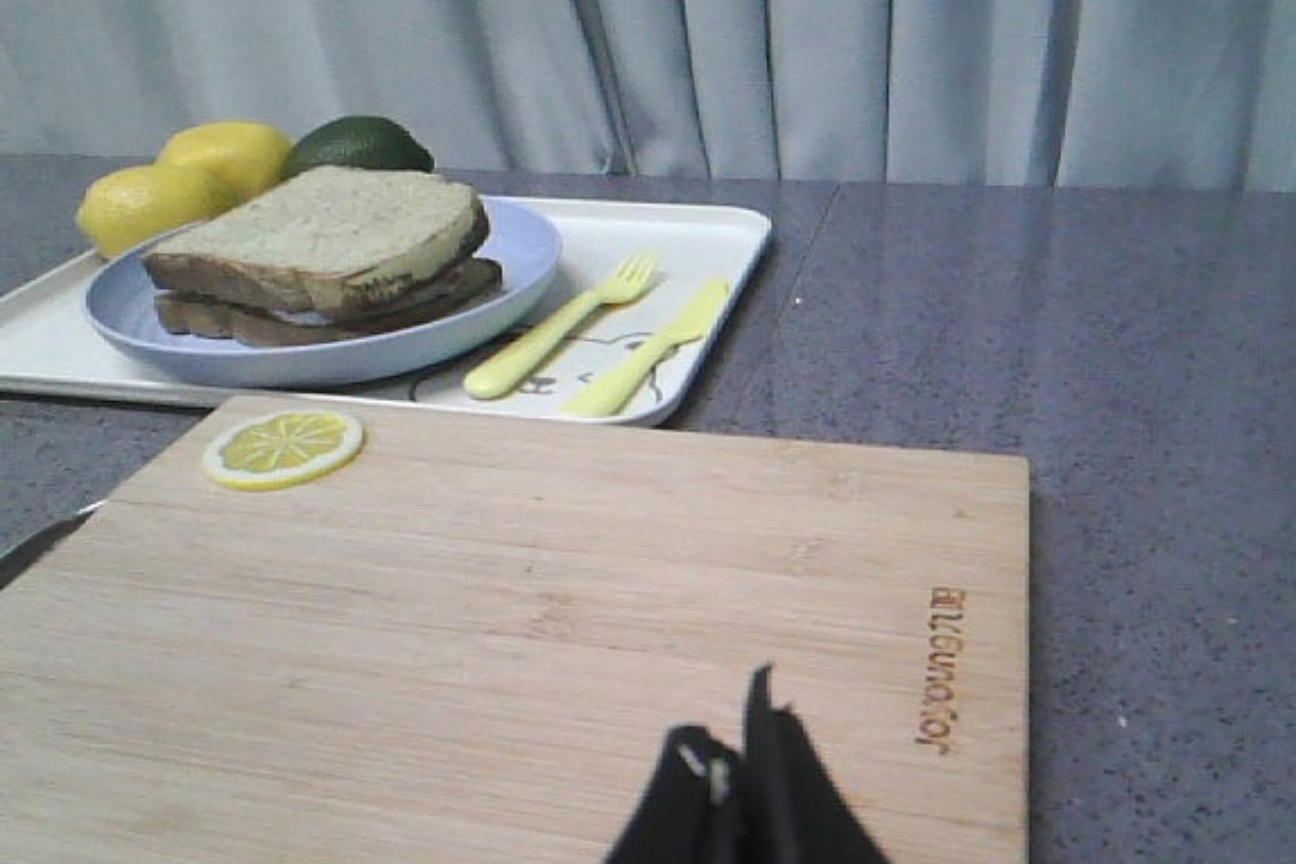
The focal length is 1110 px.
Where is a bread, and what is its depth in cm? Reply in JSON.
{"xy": [340, 238], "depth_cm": 49.4}
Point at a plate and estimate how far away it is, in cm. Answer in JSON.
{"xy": [525, 243], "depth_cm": 61.4}
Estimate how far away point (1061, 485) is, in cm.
42.2
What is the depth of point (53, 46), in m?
0.82
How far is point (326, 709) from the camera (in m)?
0.31
